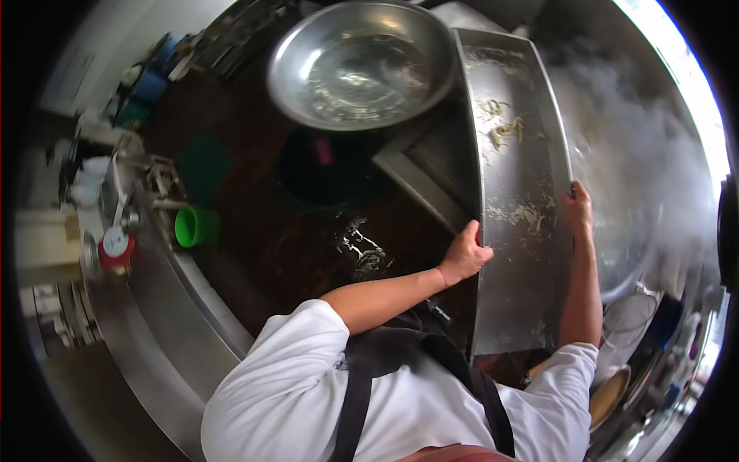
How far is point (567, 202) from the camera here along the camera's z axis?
0.39 meters

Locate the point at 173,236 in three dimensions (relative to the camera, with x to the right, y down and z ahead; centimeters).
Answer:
(-171.0, 1.8, 147.2)

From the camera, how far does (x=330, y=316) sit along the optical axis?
1.091 ft

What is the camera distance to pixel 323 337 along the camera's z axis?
285 mm

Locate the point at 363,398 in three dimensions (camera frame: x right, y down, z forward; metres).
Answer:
(-0.011, 0.164, 0.196)

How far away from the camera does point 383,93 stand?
77.0 centimetres

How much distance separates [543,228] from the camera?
47.7 centimetres

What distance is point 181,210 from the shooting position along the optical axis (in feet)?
4.06

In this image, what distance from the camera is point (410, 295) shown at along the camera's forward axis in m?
0.40

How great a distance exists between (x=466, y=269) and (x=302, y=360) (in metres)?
0.31

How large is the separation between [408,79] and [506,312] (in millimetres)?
829

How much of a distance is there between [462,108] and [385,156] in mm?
263

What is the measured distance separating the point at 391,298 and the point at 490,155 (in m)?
0.41

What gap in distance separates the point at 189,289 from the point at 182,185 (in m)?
1.24

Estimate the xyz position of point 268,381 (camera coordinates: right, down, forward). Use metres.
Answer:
(-0.101, 0.140, 0.178)

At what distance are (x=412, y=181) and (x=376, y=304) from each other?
0.38 meters

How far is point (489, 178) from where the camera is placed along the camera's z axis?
506mm

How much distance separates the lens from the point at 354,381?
21.8 cm
